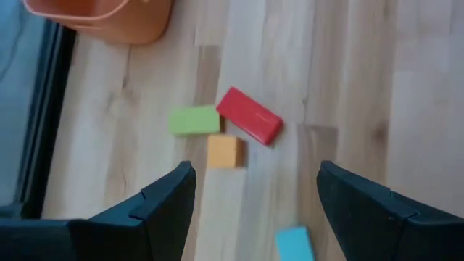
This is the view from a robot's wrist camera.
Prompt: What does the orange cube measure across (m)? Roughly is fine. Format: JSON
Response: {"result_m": 0.04}

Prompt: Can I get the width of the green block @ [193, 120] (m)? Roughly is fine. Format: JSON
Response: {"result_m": 0.03}

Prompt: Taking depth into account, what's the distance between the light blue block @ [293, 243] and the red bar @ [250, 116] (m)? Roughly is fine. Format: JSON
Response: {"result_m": 0.13}

